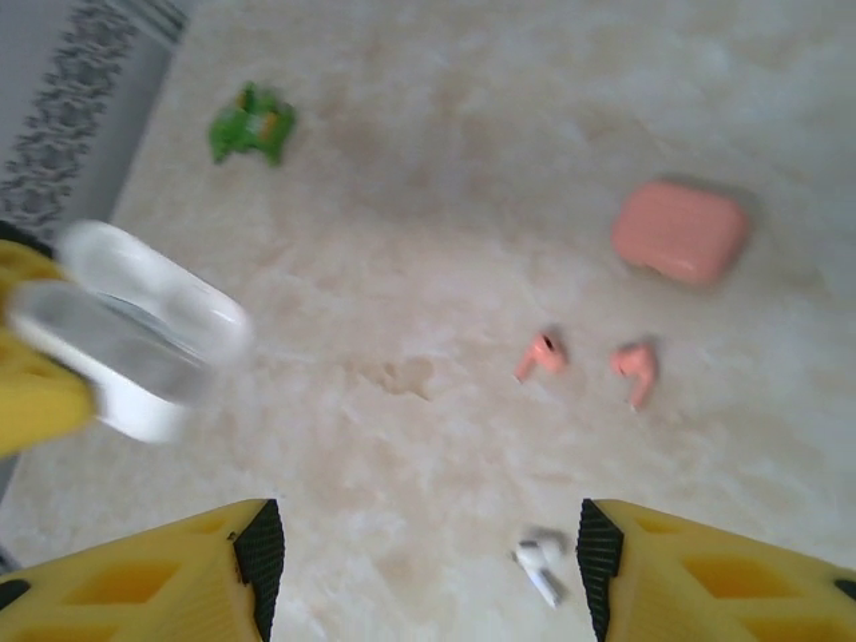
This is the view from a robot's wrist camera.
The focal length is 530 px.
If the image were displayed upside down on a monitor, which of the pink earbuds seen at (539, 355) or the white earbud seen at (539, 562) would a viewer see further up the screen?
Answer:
the white earbud
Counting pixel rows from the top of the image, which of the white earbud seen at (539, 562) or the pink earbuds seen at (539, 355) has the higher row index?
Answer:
the white earbud
